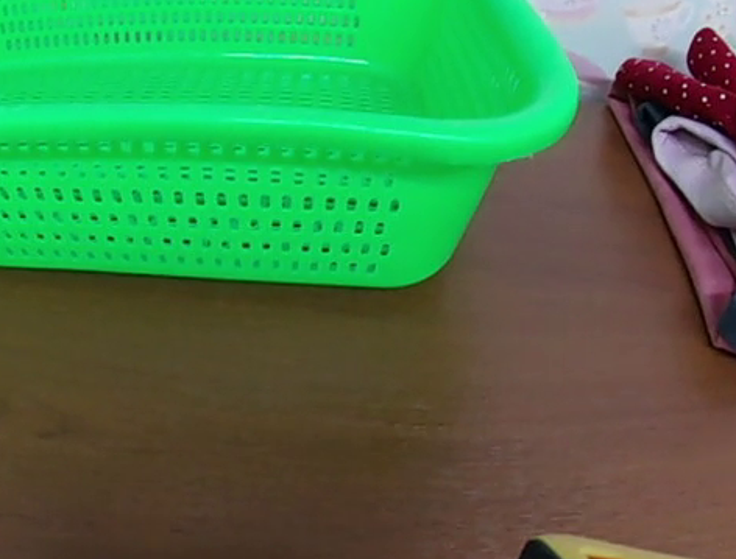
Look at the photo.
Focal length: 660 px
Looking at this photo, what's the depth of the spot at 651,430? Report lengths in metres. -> 0.234 metres
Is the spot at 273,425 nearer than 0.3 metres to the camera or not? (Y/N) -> Y
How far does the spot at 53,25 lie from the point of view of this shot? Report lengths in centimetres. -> 36.6 centimetres
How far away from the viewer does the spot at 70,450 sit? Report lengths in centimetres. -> 20.2 centimetres
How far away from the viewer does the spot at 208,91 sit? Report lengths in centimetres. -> 37.1 centimetres
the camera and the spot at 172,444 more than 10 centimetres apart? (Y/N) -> Y
